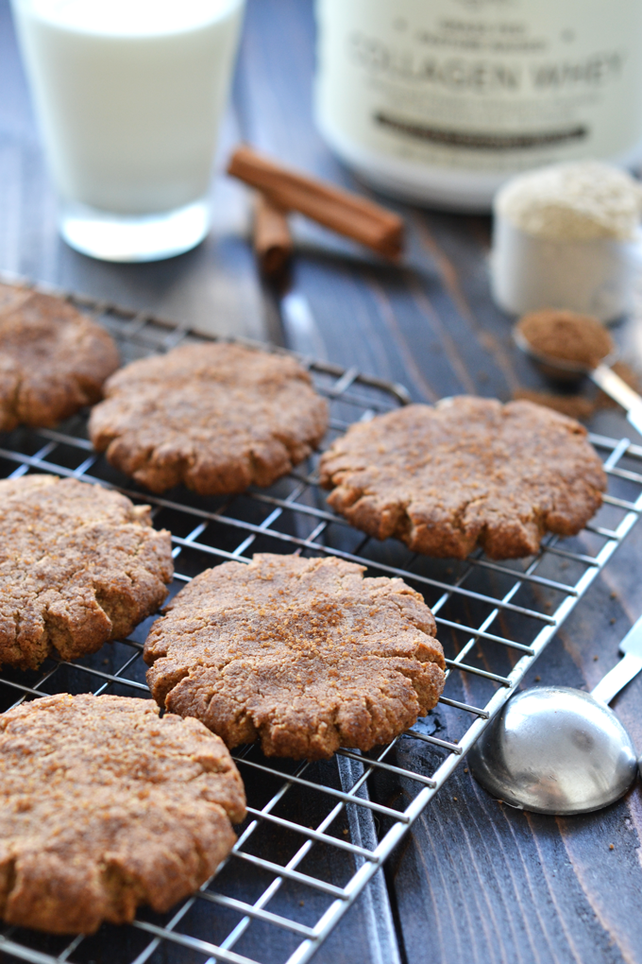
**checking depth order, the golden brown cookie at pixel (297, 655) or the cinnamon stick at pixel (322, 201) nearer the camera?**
the golden brown cookie

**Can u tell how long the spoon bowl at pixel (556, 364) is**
34 mm

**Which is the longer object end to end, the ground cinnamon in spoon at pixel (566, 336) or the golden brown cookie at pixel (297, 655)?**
the golden brown cookie

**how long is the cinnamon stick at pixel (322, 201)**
73 mm

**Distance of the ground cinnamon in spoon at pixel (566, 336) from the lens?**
543 mm

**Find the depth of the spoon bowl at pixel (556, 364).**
546 mm

